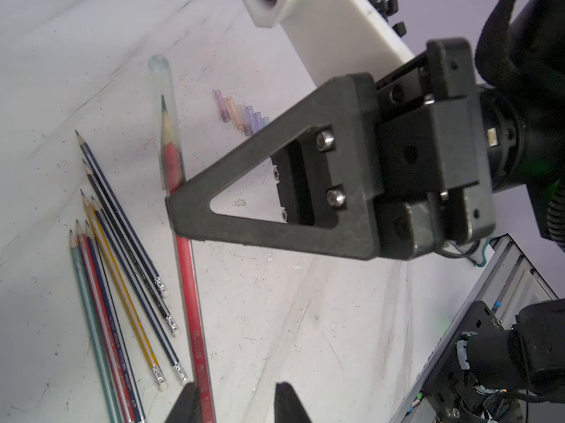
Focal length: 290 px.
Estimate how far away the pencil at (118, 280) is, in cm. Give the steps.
Physical size ≈ 18.6 cm
Edge pixels: (81, 191), (163, 389)
Apparent size = √((163 − 81)² + (389 − 191)²) = 214 px
Depth = focal length × physical size / apparent size = 290 × 18.6 / 214 = 25.2 cm
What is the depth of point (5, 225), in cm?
25.0
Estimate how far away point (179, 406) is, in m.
0.081
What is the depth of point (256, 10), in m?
0.144
